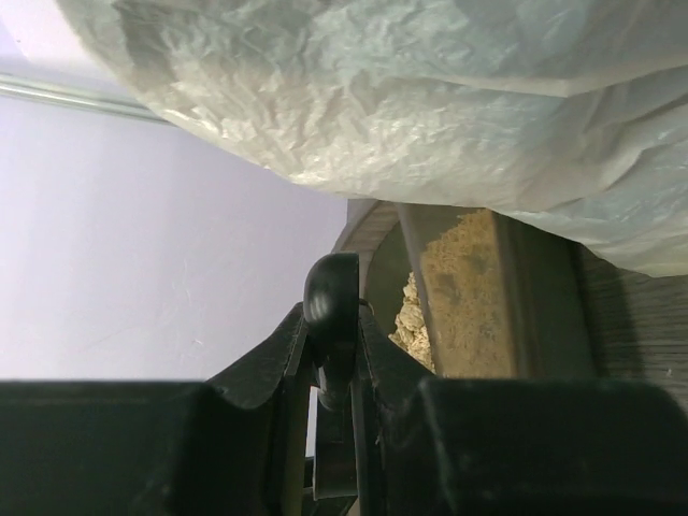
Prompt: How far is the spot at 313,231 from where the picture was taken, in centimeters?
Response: 87 cm

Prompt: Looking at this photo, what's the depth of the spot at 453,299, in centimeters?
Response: 22 cm

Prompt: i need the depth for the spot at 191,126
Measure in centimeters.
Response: 21 cm

